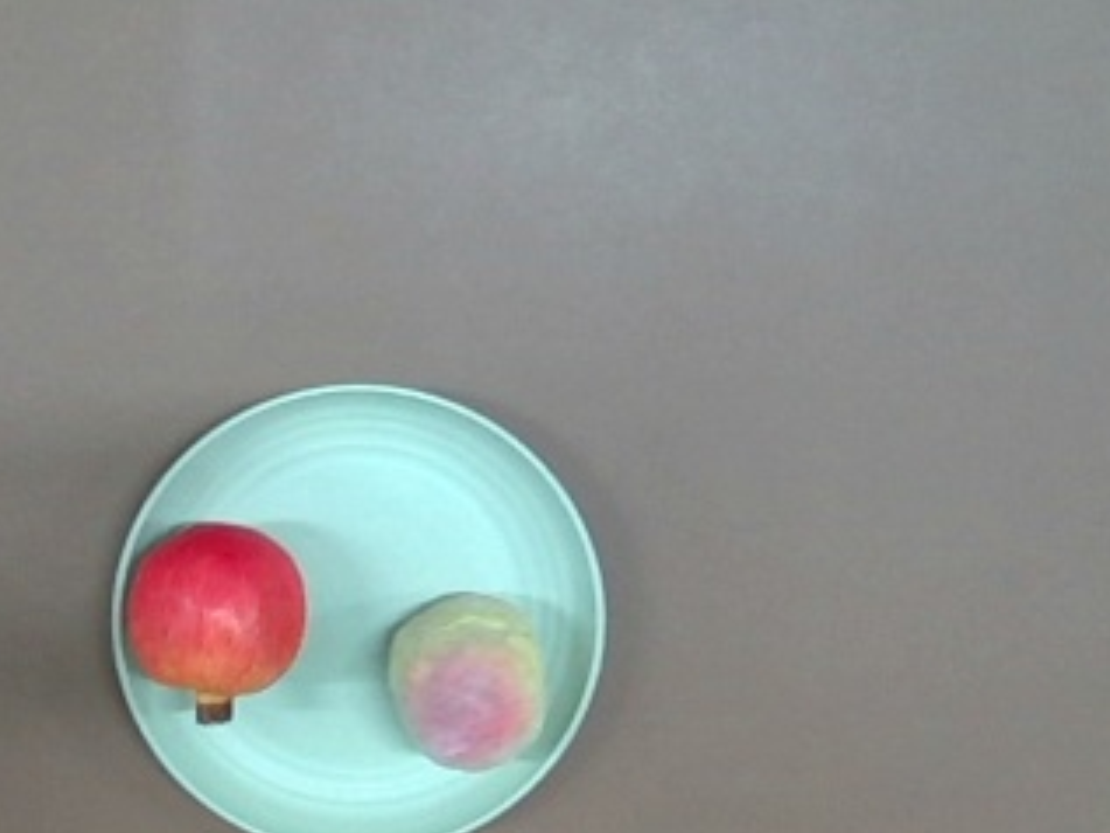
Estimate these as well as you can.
Query: With only leftward moves allowed in the camera's view, which of the red fruit near (215, 603) or the mottled pink-and-green fruit near (463, 656) should be moved to close the gap between them?
Result: The mottled pink-and-green fruit
Query: Suppose the red fruit near (215, 603) is dragged straight away from the mottled pink-and-green fruit near (463, 656). Which way does it move in the camera's view, left or right?
Result: Left
